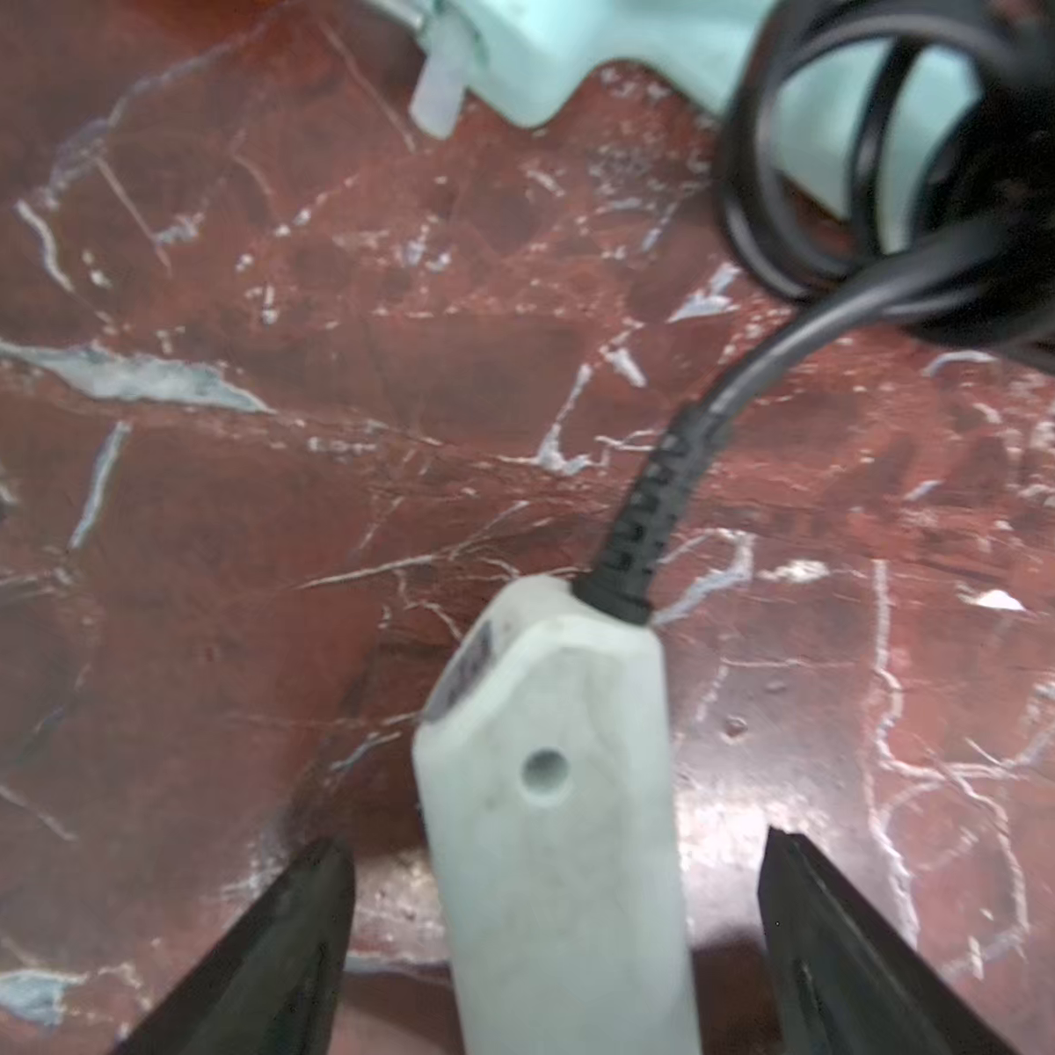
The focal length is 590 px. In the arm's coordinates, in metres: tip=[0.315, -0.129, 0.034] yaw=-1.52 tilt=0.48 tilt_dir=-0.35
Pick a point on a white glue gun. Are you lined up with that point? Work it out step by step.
White glue gun: pixel (563, 912)
Where the gripper would land: (557, 858)
Gap right in the picture ≈ -0.003 m
Gap up in the picture ≈ 0.005 m (measured in the arm's xy plane; from this camera angle, the point appears below the landing spot)
Picture right, in the arm's axes = (cos(yaw), sin(yaw)) = (cos(-1.52), sin(-1.52)) = (0.051, -0.999)
Picture up, in the arm's axes = (-sin(yaw), cos(yaw)) = (0.999, 0.051)
Move = gap right * picture right + gap up * picture up = -0.003 * (0.051, -0.999) + 0.005 * (0.999, 0.051) = (0.005, 0.003) m
Goal = tip + move = (0.315, -0.129) + (0.005, 0.003) = (0.320, -0.126) m
Distance to move = sqrt(0.005^2 + 0.003^2) = 0.006 m
Lined up (within 0.02 m)? 0.006 < 0.02, so yes
